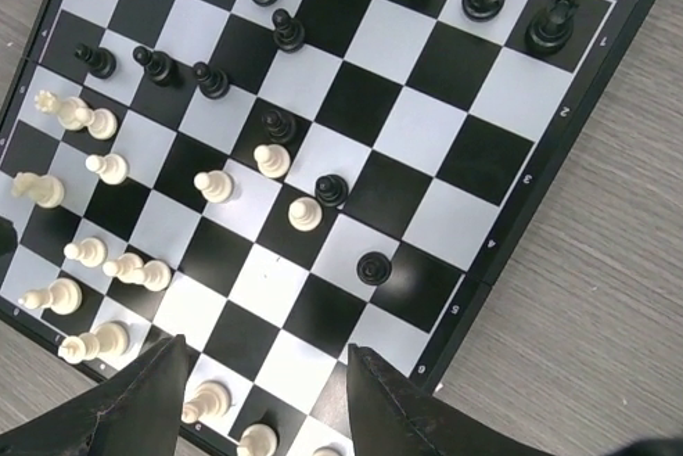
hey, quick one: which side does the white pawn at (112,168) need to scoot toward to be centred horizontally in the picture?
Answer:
right
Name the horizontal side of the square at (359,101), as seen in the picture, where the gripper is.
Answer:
left
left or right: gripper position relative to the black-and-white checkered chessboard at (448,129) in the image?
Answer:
left
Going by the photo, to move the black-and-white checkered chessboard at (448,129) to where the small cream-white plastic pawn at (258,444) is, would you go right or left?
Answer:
left
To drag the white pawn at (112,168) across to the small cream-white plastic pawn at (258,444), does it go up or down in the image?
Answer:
down
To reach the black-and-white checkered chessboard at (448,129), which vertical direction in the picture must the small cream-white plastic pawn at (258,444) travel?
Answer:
up
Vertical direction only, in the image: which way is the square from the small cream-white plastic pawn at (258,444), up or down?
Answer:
up
